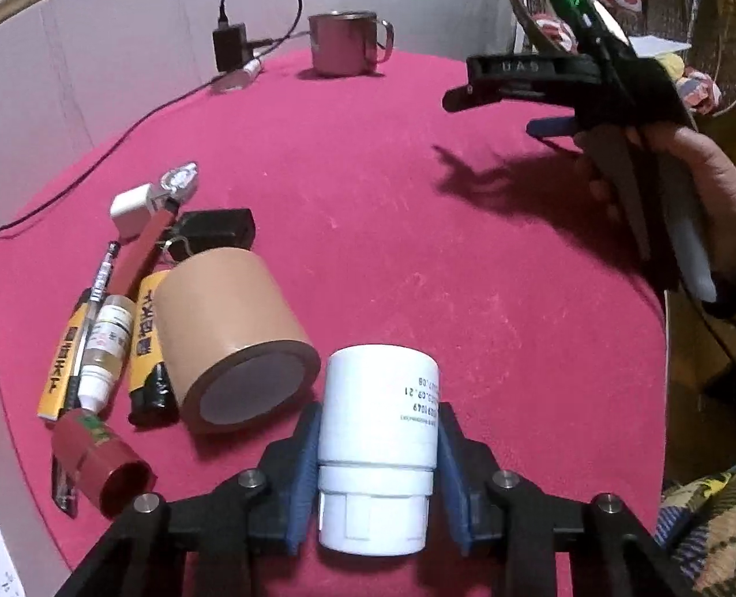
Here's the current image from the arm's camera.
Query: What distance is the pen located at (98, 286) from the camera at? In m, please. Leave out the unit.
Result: 0.148
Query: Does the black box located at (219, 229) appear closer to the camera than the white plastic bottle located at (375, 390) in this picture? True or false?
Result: False
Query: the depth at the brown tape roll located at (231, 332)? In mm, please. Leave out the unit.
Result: 96
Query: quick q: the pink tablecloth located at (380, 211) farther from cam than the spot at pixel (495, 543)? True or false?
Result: True
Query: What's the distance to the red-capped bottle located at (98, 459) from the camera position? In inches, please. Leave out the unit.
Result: 3.5
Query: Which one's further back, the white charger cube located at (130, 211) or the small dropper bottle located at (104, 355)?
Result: white charger cube
